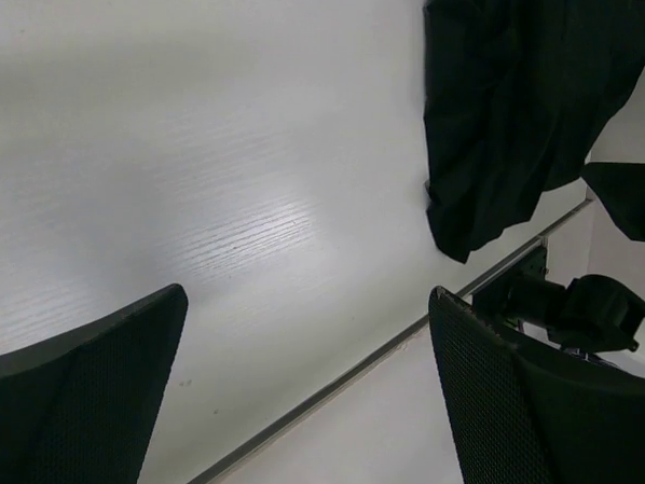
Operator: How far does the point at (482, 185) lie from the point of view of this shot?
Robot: The camera is 42.7 centimetres from the point at (482, 185).
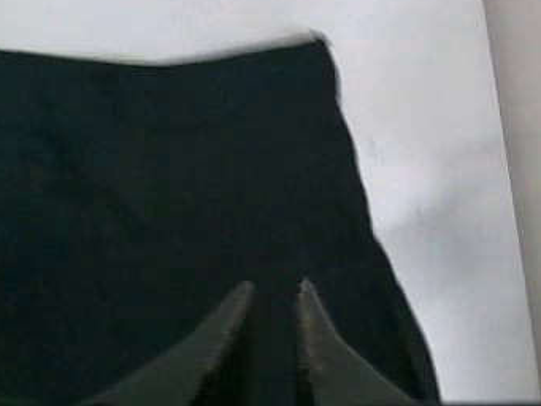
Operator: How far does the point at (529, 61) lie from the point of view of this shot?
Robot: The camera is 77.9 centimetres from the point at (529, 61).
